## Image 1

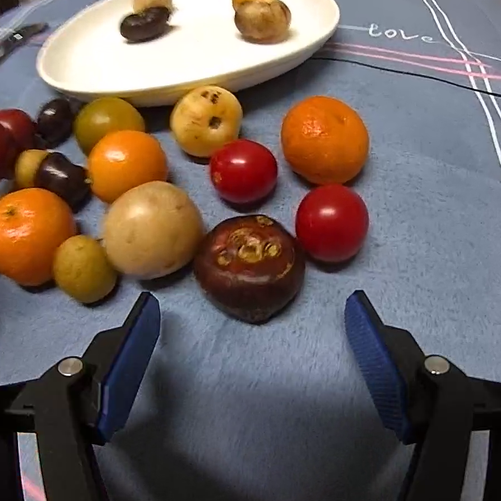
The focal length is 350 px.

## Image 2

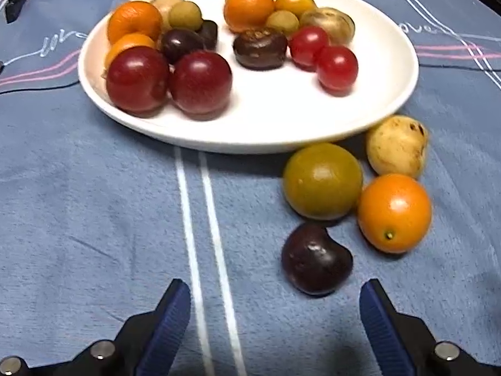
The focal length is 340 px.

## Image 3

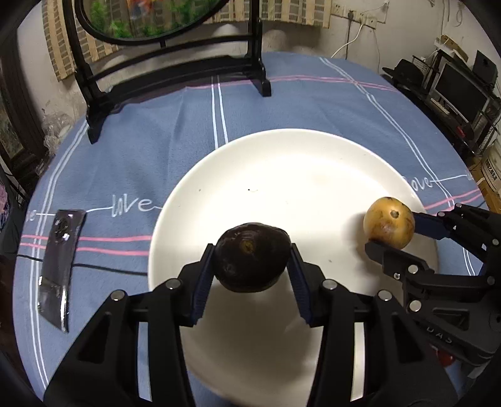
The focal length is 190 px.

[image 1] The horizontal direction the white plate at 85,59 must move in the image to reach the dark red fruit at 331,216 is right.
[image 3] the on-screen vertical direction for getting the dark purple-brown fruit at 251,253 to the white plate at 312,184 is up
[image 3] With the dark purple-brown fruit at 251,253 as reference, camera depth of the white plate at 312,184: farther.
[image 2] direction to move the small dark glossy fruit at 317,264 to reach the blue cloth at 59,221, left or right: left
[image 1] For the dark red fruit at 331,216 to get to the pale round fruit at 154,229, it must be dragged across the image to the left.
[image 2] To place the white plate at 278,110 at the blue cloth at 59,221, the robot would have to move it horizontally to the left in the image.
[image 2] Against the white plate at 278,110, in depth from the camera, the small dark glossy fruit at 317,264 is closer.
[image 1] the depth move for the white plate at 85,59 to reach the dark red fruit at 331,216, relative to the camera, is closer
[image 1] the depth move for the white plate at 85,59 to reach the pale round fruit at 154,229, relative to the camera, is closer
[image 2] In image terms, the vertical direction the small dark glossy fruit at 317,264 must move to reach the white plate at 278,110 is up.
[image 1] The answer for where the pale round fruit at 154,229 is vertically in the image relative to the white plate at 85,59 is down.
